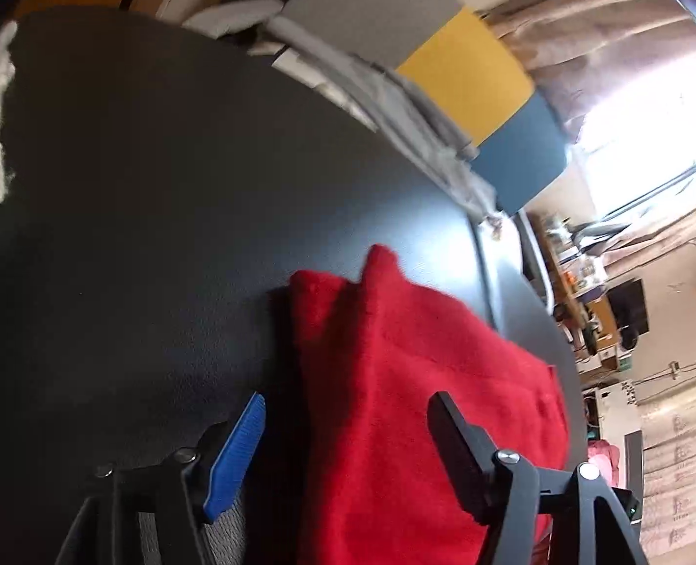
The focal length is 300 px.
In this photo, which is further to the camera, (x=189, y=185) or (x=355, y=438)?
(x=189, y=185)

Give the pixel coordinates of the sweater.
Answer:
[420, 411]

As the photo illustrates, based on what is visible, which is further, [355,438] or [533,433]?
[533,433]

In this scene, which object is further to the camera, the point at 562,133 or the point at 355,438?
the point at 562,133

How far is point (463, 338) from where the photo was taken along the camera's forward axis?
9.05 inches

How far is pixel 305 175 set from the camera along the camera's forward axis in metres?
0.26

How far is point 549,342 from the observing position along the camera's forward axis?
2.021 ft

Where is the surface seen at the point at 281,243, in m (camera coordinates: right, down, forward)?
(-0.046, -0.028, 0.207)

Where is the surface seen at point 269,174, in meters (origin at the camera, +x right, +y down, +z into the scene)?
(-0.063, -0.088, 0.228)

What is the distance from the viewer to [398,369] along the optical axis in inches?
6.94

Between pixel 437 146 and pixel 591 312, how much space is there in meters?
1.81

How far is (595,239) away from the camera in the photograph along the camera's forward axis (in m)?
1.38

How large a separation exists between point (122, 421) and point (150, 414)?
15 mm

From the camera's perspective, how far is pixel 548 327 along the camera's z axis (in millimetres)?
652

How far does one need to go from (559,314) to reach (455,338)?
160.7cm

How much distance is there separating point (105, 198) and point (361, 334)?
17.5 centimetres

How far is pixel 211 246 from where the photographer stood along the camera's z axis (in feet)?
0.56

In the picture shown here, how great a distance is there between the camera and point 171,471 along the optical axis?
58 mm
